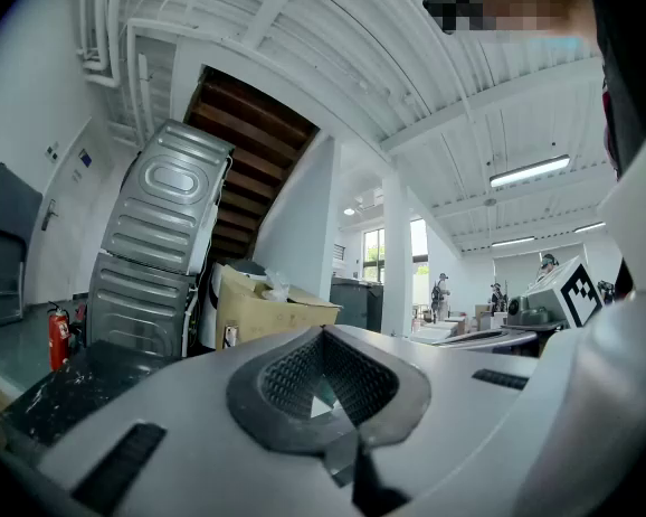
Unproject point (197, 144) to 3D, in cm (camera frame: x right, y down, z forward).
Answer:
(-71.9, -64.1, 69.9)

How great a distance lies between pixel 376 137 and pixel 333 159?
670mm

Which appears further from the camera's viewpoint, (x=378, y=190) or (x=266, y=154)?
(x=378, y=190)

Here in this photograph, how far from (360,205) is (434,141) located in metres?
1.697

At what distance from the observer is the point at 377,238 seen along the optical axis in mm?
3487

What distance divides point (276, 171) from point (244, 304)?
1.667 metres

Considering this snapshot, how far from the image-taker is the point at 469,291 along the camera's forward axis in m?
4.814

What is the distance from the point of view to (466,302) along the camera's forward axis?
481.5 centimetres

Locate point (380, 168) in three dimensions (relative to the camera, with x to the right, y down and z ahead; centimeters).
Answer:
(70.3, -107.6, 181.9)

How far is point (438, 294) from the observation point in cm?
331.7

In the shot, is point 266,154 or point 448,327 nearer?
point 266,154

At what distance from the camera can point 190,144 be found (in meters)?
0.674

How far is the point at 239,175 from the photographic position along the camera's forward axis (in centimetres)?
168.3

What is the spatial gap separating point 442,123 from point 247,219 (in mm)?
2557

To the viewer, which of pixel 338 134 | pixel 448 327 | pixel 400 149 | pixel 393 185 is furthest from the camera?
pixel 448 327

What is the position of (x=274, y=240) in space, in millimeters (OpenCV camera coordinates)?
(-608, -228, 2045)

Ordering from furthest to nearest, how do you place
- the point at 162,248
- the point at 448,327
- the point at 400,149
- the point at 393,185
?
1. the point at 448,327
2. the point at 393,185
3. the point at 400,149
4. the point at 162,248

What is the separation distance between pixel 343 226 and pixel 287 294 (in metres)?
2.902

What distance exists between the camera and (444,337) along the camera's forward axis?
1595 millimetres

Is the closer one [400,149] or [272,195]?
[400,149]

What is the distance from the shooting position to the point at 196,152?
70.2cm

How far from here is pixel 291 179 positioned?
2140mm

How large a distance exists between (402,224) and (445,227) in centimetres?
282.4
